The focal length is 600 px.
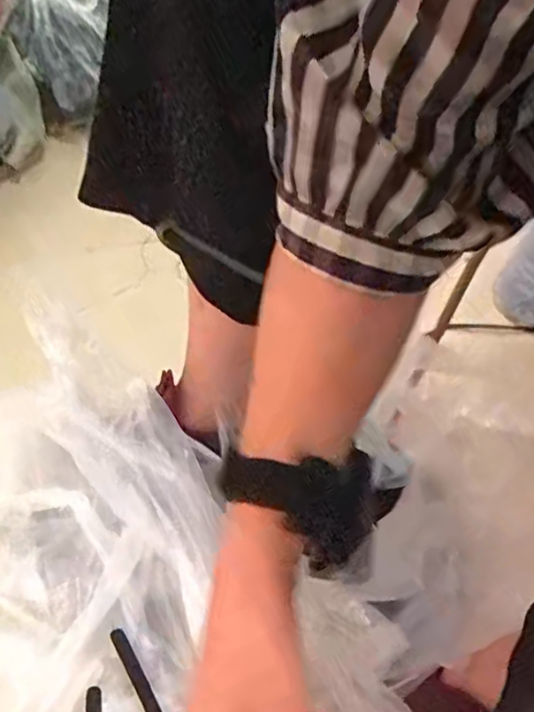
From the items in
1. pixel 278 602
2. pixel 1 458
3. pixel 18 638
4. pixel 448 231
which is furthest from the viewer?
pixel 1 458

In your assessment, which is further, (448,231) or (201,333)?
(201,333)

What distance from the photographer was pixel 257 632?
9.24 inches

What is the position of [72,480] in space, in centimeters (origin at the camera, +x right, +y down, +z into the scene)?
(-14.7, 9.8, 43.6)

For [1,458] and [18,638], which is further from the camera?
[1,458]

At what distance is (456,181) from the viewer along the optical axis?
0.28 metres

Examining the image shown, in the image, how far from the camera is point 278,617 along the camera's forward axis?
23.8cm

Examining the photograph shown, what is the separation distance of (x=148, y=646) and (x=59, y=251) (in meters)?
0.56

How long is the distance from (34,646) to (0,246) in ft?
1.77

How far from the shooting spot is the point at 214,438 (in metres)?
0.46

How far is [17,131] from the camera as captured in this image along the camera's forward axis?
83.3 centimetres

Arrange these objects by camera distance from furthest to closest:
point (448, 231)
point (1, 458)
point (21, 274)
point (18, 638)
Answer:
point (21, 274) → point (1, 458) → point (18, 638) → point (448, 231)

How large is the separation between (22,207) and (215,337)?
1.611 feet

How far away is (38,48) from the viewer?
2.769 ft

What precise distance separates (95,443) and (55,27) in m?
0.66

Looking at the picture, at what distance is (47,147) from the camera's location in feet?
2.87

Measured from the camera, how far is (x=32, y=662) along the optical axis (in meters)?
0.38

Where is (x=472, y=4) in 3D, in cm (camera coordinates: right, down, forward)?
(6.5, -10.6, 22.9)

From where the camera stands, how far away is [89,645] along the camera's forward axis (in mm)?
389

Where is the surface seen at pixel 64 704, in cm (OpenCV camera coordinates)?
(-14.1, 24.3, 36.3)

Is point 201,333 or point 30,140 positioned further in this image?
point 30,140

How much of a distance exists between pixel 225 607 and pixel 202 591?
108mm

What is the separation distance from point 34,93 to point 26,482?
58.6 cm
